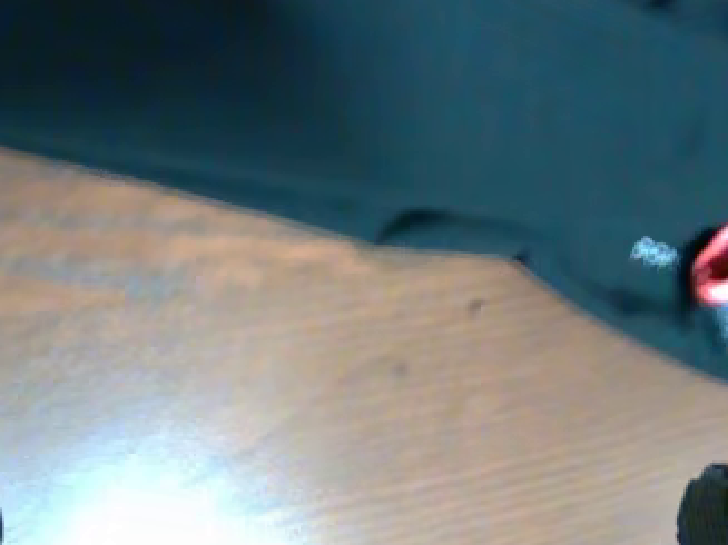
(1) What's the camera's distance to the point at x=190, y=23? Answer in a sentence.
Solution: Along the camera's viewing axis, the point at x=190, y=23 is 9.4 in out.
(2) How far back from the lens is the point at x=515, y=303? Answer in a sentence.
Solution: The estimated depth of the point at x=515, y=303 from the camera is 11.4 in.
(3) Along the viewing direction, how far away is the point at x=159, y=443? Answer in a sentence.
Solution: The point at x=159, y=443 is at a depth of 9.2 in.
